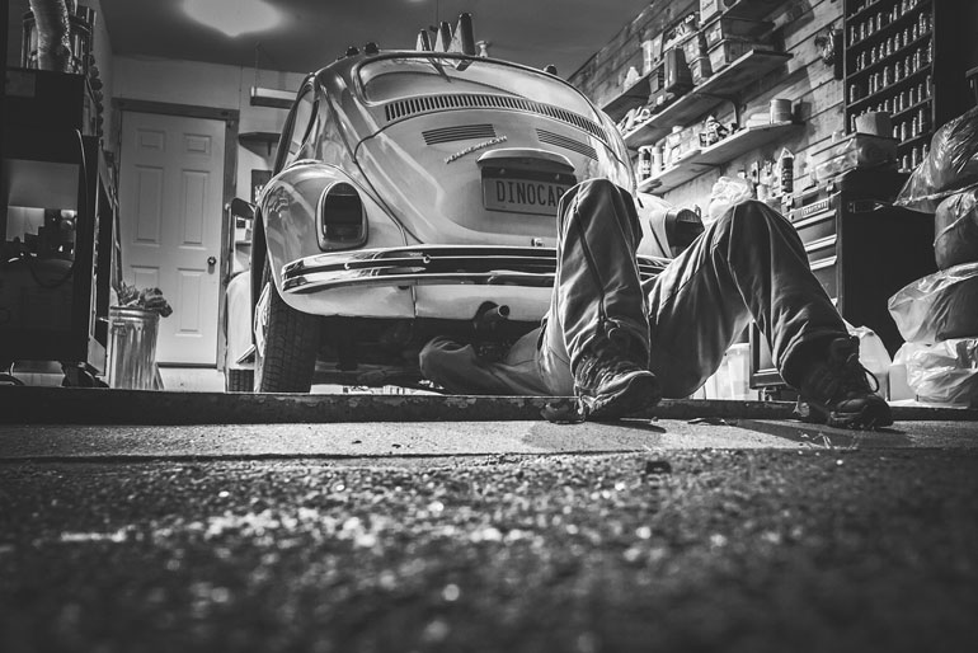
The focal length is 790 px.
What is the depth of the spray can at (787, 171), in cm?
526.6
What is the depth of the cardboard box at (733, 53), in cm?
579.3
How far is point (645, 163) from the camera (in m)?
7.28
